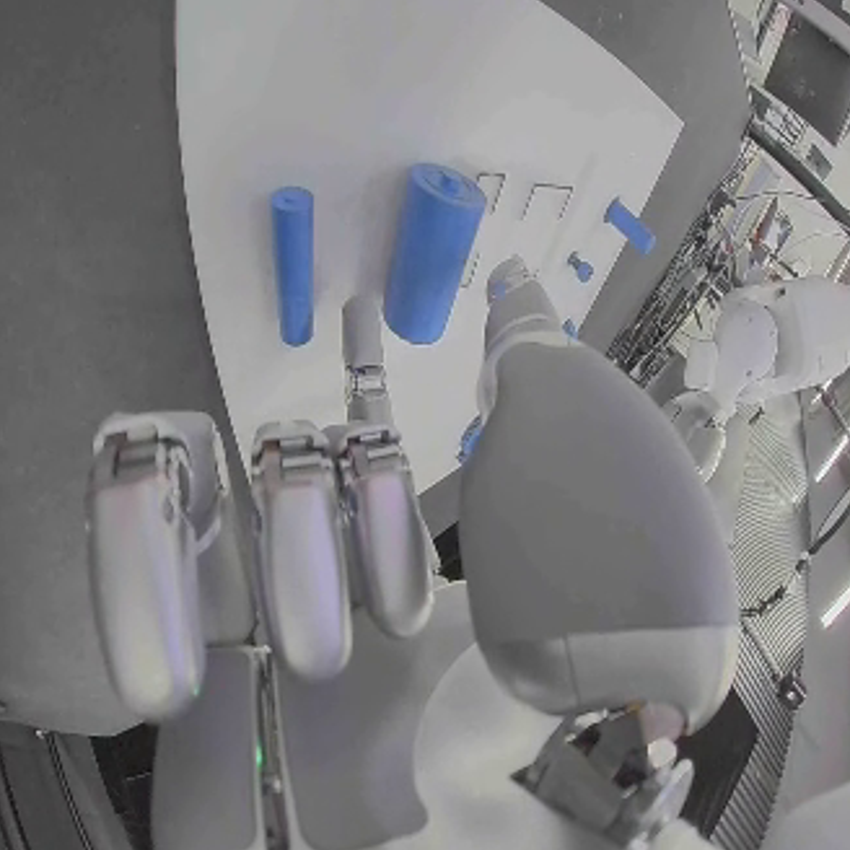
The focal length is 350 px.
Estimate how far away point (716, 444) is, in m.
0.354
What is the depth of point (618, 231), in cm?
30.9
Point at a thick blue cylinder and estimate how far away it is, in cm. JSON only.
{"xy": [439, 216], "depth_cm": 12.5}
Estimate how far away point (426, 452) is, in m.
0.339
